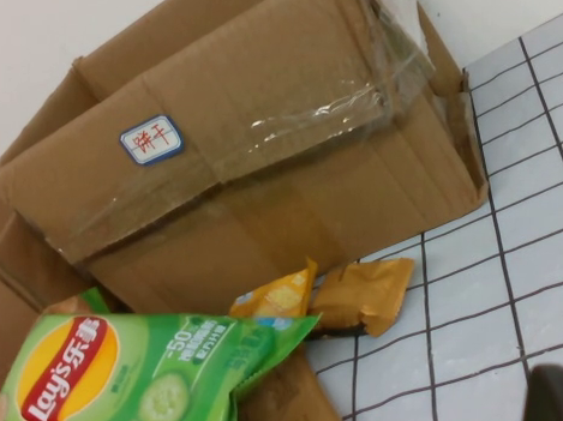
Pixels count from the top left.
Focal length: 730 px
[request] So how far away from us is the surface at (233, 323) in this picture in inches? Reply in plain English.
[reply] Estimated at 15 in.
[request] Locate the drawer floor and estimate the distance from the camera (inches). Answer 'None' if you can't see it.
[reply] None
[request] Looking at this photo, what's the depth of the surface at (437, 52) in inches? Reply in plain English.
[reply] 22 in or so.
